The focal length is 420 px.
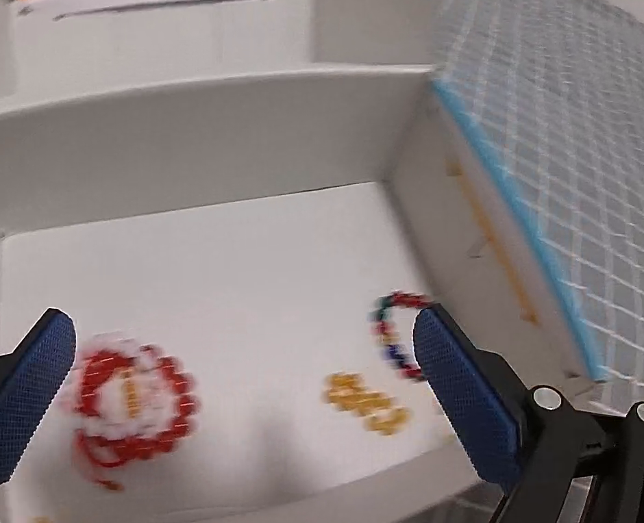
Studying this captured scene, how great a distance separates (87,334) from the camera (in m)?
0.245

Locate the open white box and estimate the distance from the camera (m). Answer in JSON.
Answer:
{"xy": [178, 133], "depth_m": 0.237}

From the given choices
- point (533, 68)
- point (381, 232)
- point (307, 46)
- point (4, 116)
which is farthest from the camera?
point (533, 68)

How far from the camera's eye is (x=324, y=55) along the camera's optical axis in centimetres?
42.6

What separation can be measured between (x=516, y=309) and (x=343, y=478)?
0.481ft

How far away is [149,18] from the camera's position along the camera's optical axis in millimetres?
355

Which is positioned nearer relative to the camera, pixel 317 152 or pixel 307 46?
pixel 317 152

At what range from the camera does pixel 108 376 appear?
0.770ft

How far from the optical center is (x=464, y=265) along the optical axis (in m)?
0.285

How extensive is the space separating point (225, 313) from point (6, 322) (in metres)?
0.157

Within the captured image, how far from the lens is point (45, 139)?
0.199 m

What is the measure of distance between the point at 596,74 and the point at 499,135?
1.548 ft

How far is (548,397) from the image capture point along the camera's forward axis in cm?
7.7

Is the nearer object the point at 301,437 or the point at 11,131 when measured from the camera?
the point at 11,131

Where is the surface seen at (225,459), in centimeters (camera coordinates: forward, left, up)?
(23.3, 5.3, -12.3)

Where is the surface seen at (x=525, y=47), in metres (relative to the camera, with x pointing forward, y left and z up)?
(0.640, -0.395, 0.367)

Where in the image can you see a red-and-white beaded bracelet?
(133,390)

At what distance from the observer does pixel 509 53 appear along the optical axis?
1.995 ft

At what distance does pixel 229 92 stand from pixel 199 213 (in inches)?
4.38
